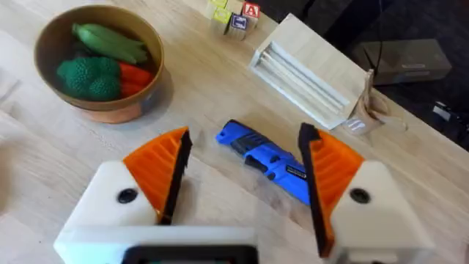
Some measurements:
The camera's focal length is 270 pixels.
In terms of distance to the camera, between the blue screwdriver near column 267, row 159 and the tan bucket near column 110, row 110 the larger belongs to the blue screwdriver.
The light wooden box near column 308, row 70 measures 14cm across.
Lengthwise, the light wooden box near column 308, row 70 comes in at around 20cm.
The light wooden box near column 308, row 70 is at a depth of 48cm.
